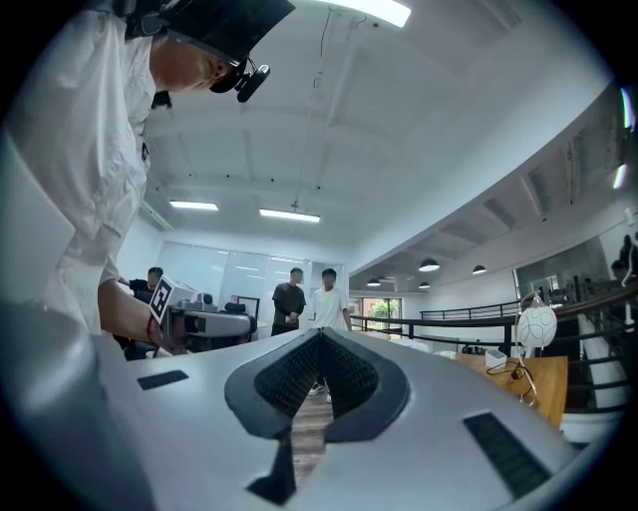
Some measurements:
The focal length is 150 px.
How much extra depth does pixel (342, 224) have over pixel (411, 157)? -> 2.58 meters
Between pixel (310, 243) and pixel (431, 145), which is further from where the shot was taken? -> Pixel (310, 243)
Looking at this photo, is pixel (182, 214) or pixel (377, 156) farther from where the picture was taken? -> Pixel (182, 214)
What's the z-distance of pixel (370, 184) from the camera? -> 3.21 meters
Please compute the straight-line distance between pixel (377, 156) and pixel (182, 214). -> 5.49 meters
